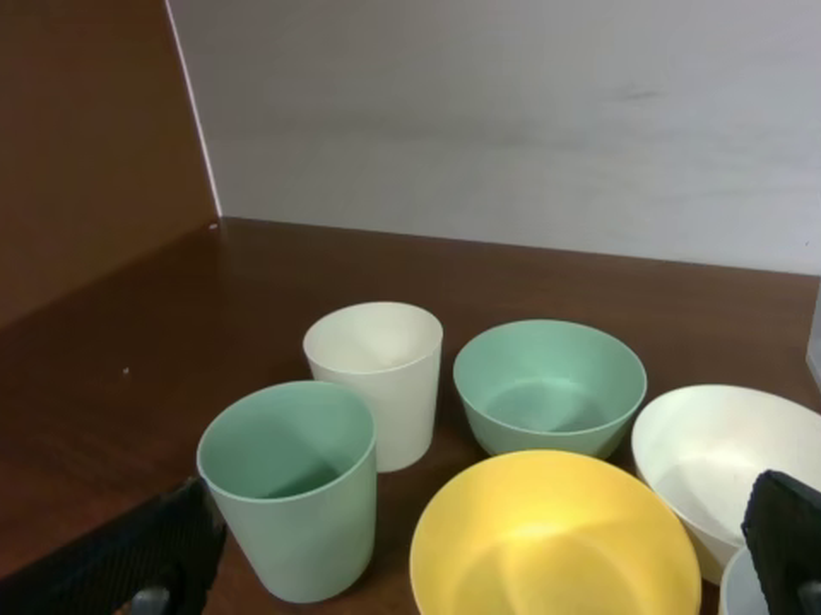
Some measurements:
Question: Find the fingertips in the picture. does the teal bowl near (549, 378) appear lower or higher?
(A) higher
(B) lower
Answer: (A) higher

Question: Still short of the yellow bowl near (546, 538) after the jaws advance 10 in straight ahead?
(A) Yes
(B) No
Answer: (B) No

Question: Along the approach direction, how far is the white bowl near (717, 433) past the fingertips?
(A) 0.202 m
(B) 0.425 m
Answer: (A) 0.202 m

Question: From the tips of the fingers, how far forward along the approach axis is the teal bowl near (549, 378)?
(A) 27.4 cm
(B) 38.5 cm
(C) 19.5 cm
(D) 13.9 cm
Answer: (A) 27.4 cm

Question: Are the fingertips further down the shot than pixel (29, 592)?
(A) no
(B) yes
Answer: (A) no

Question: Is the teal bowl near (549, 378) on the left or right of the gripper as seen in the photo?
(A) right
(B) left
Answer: (A) right

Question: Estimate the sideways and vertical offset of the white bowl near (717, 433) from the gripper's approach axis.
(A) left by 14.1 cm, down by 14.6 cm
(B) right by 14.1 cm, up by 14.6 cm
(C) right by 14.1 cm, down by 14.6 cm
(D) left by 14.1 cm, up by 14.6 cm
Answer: (C) right by 14.1 cm, down by 14.6 cm

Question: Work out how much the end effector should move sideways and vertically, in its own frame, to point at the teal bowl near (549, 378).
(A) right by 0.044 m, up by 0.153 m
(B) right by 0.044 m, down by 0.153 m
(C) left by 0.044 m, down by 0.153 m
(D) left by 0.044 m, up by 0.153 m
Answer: (B) right by 0.044 m, down by 0.153 m

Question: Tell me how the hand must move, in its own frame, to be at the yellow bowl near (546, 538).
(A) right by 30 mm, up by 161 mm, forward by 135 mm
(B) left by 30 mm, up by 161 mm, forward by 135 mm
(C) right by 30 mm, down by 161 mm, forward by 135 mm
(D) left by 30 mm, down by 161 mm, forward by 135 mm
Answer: (C) right by 30 mm, down by 161 mm, forward by 135 mm

